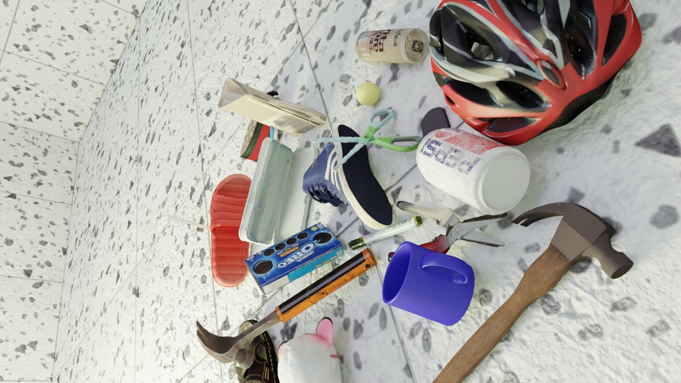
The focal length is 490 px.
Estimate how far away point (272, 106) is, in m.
0.881
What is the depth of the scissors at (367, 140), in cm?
75.5
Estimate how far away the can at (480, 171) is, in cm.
58.6
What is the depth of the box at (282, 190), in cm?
94.0
